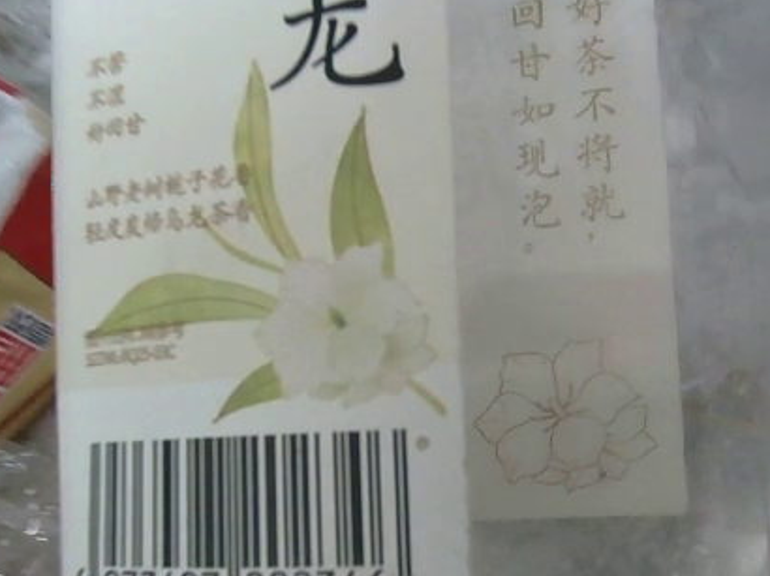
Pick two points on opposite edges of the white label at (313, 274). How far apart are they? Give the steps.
Physical size: about 3.6 cm
Endpoints: (58, 280), (452, 271)
Size in pixels = sqrt((452 - 58)^2 + (280 - 271)^2) = 394 px
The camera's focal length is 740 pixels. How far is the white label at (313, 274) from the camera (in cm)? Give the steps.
Distance = focal length * physical size / size in pixels = 740 * 3.6 / 394 = 6.8 cm
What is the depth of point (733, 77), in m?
0.216
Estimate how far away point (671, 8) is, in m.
0.229
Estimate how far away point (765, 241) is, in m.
0.195
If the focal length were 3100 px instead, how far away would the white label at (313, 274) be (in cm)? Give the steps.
Distance = focal length * physical size / size in pixels = 3100 * 3.6 / 394 = 28.3 cm
